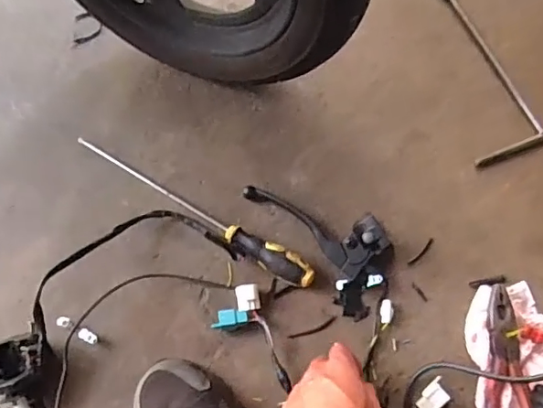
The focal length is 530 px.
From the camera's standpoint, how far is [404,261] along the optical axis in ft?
1.999

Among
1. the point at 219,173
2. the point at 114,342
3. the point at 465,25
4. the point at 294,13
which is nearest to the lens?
the point at 294,13

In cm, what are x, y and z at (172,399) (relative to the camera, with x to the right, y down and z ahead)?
(-9.8, 19.3, 51.9)

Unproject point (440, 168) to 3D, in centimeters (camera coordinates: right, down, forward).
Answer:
(21.0, -4.4, 65.5)

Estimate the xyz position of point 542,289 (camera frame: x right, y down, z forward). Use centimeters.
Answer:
(31.1, 9.8, 60.2)

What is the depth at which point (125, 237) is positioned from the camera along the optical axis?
0.627m

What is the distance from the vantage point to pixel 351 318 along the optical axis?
58.8 cm

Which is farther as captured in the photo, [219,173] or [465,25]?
[465,25]

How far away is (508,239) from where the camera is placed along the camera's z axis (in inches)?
24.62

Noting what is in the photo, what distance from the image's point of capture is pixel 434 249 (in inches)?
24.28

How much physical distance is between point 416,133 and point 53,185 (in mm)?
466

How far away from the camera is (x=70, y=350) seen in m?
0.574

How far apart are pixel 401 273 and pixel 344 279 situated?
68mm

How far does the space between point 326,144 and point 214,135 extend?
0.146 metres

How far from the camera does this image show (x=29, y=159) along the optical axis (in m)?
0.682

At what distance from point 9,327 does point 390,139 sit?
0.510 m

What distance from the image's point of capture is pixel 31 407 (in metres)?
0.539

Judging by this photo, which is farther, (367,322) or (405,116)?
(405,116)

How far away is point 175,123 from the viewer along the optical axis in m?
0.693

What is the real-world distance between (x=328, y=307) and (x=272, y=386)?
0.344ft

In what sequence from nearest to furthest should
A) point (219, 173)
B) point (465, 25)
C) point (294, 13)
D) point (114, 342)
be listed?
point (294, 13) → point (114, 342) → point (219, 173) → point (465, 25)

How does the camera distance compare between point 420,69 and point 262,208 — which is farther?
point 420,69

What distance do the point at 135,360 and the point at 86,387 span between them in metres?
0.057
